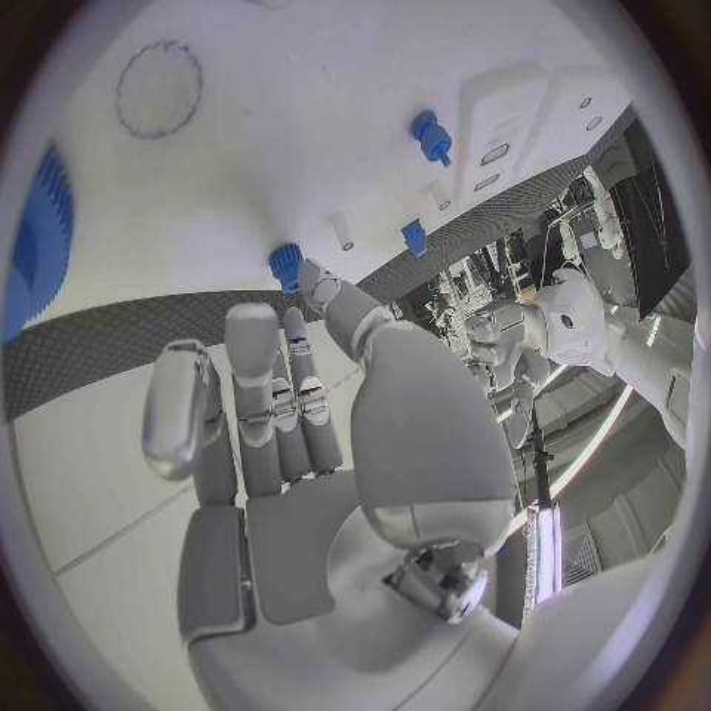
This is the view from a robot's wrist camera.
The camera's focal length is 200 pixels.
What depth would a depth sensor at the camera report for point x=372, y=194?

Roughly 11.0 centimeters

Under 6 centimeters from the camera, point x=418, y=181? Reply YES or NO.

NO

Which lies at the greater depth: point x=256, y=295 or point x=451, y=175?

Point x=256, y=295

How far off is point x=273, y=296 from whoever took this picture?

Roughly 18.9 centimeters

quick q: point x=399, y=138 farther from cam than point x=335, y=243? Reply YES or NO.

NO

